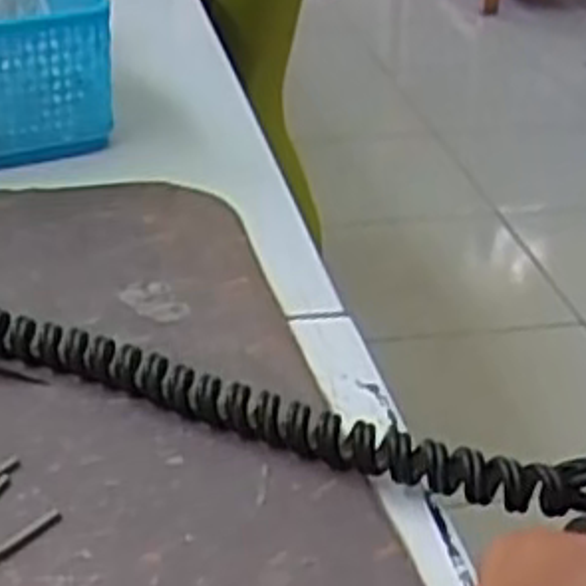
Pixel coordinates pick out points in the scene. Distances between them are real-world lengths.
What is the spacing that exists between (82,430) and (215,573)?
67 mm

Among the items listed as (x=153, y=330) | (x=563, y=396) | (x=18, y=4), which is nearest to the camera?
(x=153, y=330)

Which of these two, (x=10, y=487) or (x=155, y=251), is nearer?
(x=10, y=487)

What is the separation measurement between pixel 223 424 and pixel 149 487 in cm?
3.3

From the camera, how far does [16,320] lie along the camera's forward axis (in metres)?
0.353

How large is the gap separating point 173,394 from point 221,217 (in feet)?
0.415

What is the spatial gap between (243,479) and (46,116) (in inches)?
9.25

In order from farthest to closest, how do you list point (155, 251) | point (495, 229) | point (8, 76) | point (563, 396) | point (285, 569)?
point (495, 229) → point (563, 396) → point (8, 76) → point (155, 251) → point (285, 569)

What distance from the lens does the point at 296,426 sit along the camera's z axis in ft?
1.046

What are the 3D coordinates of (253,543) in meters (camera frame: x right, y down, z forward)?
(-0.010, 0.063, 0.290)

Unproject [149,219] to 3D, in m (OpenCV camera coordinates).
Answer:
(-0.056, -0.029, 0.445)

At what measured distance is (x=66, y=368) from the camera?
0.348m

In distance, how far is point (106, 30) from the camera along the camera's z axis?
0.485 meters

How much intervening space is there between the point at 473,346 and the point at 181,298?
4.948ft

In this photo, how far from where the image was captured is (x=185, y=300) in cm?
39.2

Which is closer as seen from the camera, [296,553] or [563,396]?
[296,553]

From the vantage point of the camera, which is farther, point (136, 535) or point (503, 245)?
point (503, 245)

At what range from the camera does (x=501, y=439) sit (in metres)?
1.879

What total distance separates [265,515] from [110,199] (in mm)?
198

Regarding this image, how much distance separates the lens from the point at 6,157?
0.481 m

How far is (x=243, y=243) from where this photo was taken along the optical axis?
1.411 ft

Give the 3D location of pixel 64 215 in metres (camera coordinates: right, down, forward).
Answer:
(-0.090, -0.030, 0.446)

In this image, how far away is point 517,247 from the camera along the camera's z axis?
2485 mm
